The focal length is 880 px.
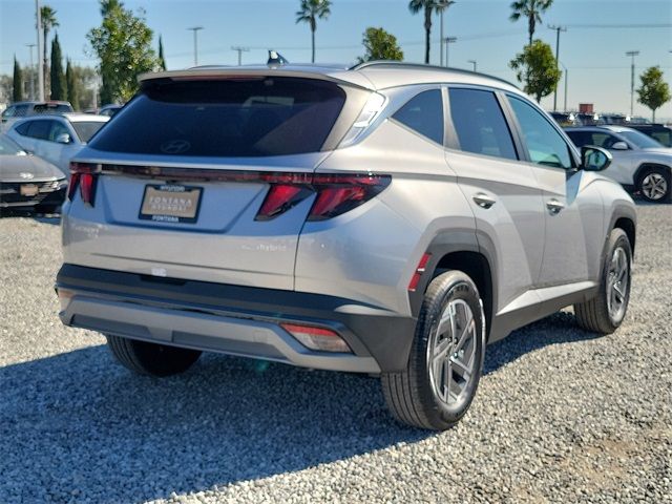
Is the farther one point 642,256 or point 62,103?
point 62,103

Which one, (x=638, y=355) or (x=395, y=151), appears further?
(x=638, y=355)

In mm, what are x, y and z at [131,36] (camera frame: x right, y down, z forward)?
(-9713, -10263, 41969)

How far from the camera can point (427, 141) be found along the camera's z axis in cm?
431

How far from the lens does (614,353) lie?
19.8ft

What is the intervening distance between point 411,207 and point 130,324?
1.39 meters

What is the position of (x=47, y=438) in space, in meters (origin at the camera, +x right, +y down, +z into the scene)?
(-1.37, 0.89, 4.20)

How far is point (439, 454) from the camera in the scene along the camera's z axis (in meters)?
4.09

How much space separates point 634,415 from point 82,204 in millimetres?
3058

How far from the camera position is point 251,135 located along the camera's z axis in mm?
3846

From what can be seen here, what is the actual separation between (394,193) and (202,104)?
101 centimetres

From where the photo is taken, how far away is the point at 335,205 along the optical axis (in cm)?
367

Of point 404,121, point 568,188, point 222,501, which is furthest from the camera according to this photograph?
point 568,188

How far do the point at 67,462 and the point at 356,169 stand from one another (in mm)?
1811

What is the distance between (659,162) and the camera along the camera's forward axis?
18359 millimetres

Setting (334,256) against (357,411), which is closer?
(334,256)

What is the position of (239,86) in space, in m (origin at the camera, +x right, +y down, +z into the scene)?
(-0.44, -0.76, 4.05)

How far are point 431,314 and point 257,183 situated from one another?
1.01 metres

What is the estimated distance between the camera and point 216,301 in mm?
3803

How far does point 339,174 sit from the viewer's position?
3666 millimetres

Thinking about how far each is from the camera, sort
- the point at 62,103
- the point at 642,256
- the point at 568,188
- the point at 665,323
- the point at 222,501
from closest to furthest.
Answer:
the point at 222,501 < the point at 568,188 < the point at 665,323 < the point at 642,256 < the point at 62,103

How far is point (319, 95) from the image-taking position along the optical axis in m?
3.91

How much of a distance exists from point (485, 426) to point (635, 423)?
80 centimetres
